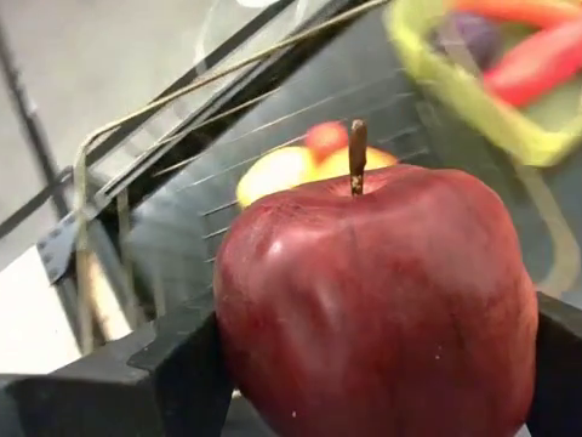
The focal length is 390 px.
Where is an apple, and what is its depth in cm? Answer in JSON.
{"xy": [372, 285], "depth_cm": 7.4}
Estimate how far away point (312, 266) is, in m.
0.07
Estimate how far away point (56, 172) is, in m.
1.65
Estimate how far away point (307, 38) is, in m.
0.43
